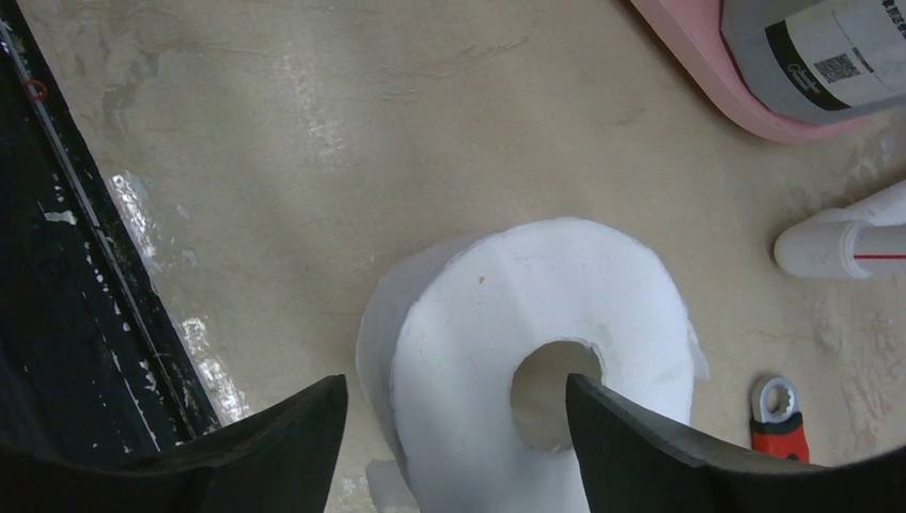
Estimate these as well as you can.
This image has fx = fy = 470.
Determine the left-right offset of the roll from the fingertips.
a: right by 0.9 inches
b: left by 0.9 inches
a
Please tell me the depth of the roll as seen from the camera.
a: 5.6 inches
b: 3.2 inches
a
